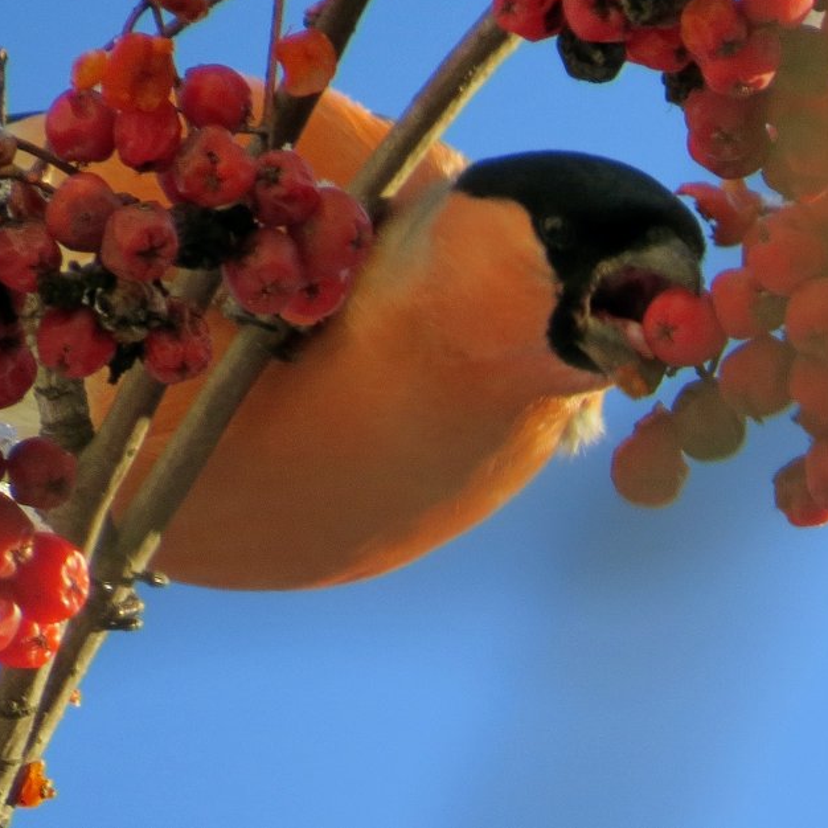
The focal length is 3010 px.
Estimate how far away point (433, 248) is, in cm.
45.9
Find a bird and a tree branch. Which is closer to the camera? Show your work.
Bird: at (425, 363), depth: about 45.8 cm
Tree branch: at (192, 437), depth: about 38.1 cm
Compare the depths: 38.1 < 45.8
Closer to the camera: tree branch
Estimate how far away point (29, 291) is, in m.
0.308
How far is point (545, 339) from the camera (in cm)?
45.5
